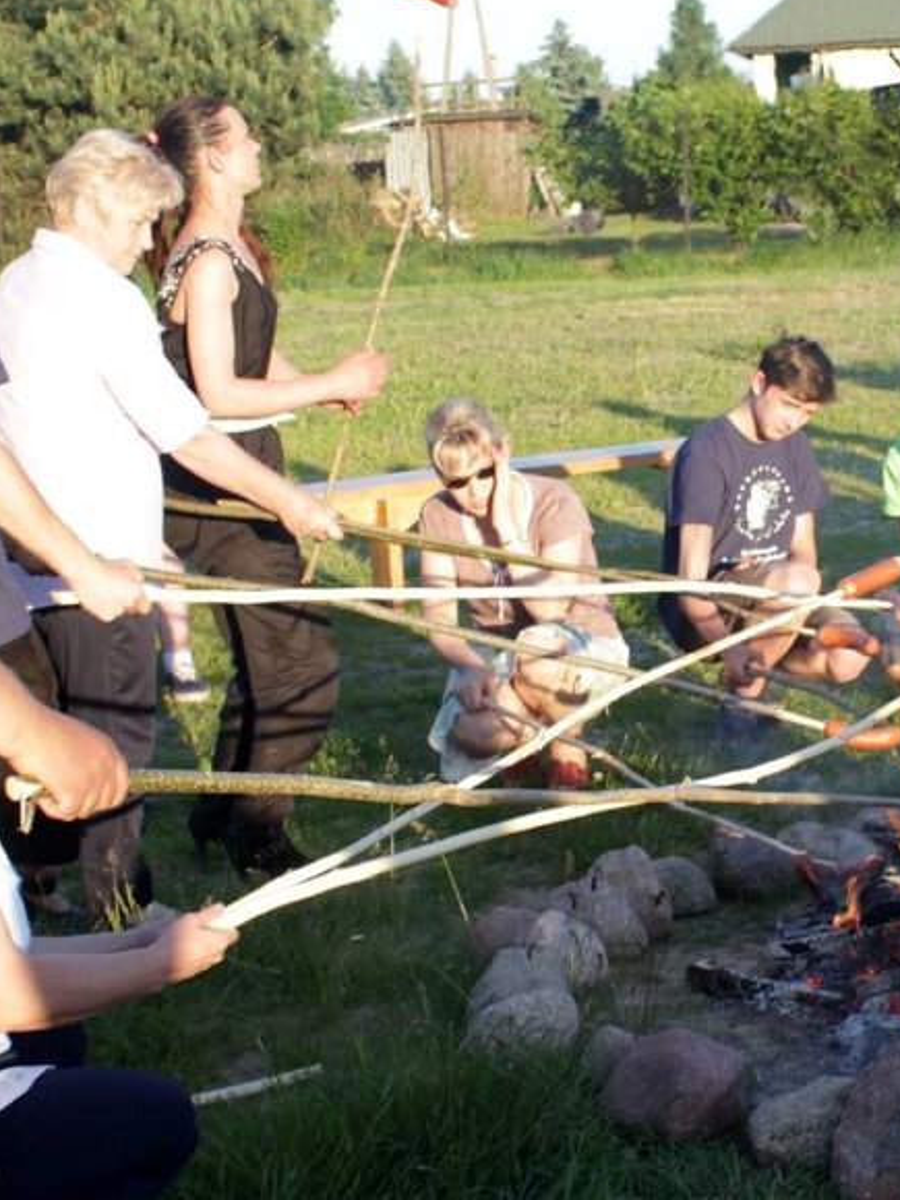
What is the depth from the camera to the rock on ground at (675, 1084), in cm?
373.6
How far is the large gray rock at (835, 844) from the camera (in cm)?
518.4
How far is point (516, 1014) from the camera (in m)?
4.039
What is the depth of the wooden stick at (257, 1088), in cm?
381.6
